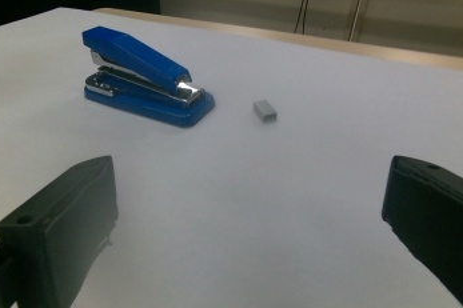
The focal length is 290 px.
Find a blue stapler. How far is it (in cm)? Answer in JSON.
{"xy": [139, 84], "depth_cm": 26.5}
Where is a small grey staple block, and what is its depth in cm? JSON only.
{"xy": [264, 111], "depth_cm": 25.3}
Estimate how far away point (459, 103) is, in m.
0.26
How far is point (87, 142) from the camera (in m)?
0.24
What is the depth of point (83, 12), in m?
0.53
